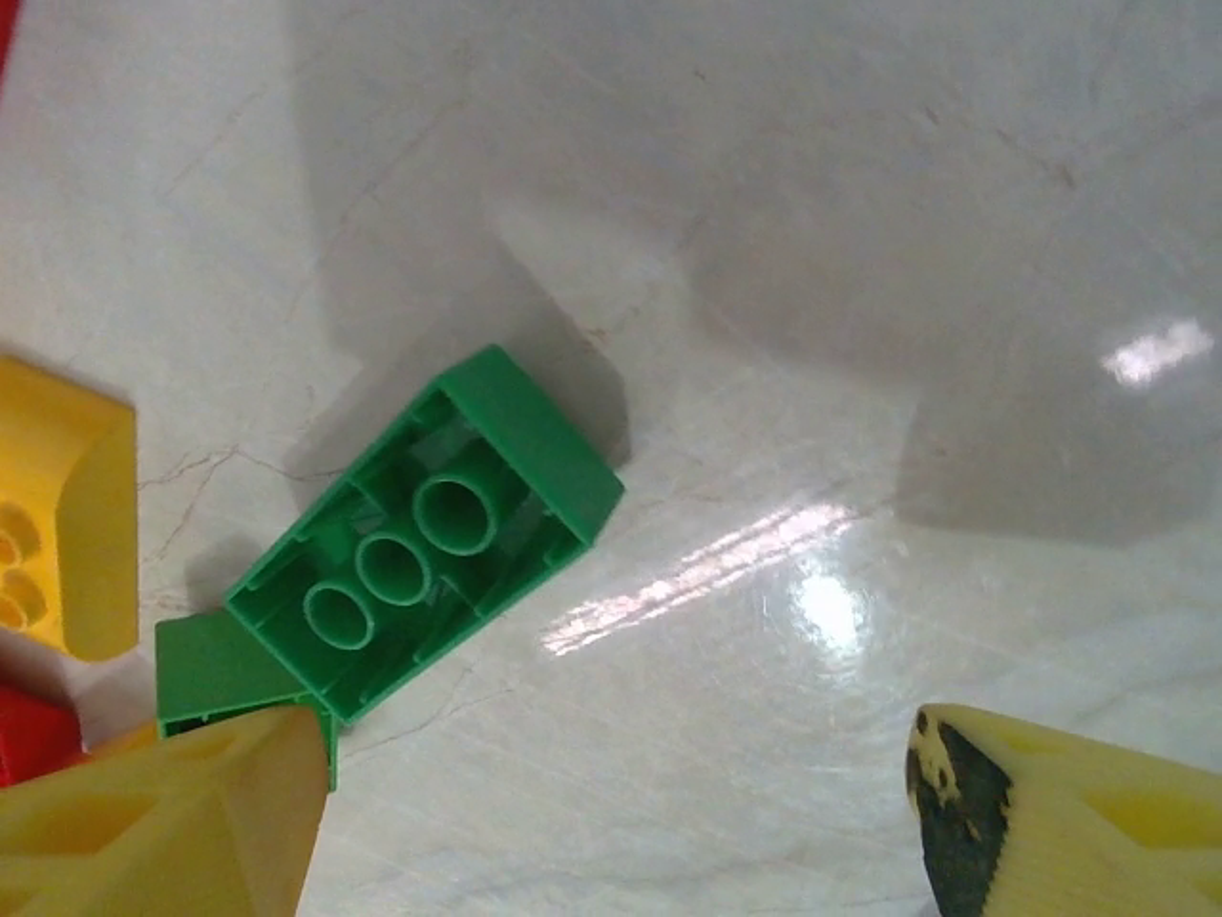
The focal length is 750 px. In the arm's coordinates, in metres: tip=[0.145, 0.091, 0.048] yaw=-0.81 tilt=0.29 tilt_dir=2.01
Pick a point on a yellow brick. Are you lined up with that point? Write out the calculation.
Yellow brick: pixel (58, 507)
Where the gripper would land: (675, 583)
Gap right in the picture ≈ -0.115 m
Gap up in the picture ≈ 0.008 m
Picture right, in the arm's axes = (cos(yaw), sin(yaw)) = (cos(-0.81), sin(-0.81)) = (0.689, -0.724)
Picture up, in the arm's axes = (-sin(yaw), cos(yaw)) = (0.724, 0.689)
Move = gap right · picture right + gap up · picture up = -0.115 · (0.689, -0.724) + 0.008 · (0.724, 0.689) = (-0.073, 0.089) m
Goal = tip + move = (0.145, 0.091) + (-0.073, 0.089) = (0.072, 0.180) m
Distance to move = √((-0.073)² + 0.089²) = 0.115 m
Lined up (within 0.02 m)? 0.115 ≥ 0.02, so no
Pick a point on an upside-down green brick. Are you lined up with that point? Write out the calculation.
Upside-down green brick: pixel (421, 554)
Where the gripper would land: (675, 583)
Gap right in the picture ≈ -0.036 m
Gap up in the picture ≈ 0.012 m
Picture right, in the arm's axes = (cos(yaw), sin(yaw)) = (cos(-0.81), sin(-0.81)) = (0.689, -0.724)
Picture up, in the arm's axes = (-sin(yaw), cos(yaw)) = (0.724, 0.689)
Move = gap right · picture right + gap up · picture up = -0.036 · (0.689, -0.724) + 0.012 · (0.724, 0.689) = (-0.016, 0.034) m
Goal = tip + move = (0.145, 0.091) + (-0.016, 0.034) = (0.129, 0.125) m
Distance to move = √((-0.016)² + 0.034²) = 0.038 m
Lined up (within 0.02 m)? 0.038 ≥ 0.02, so no
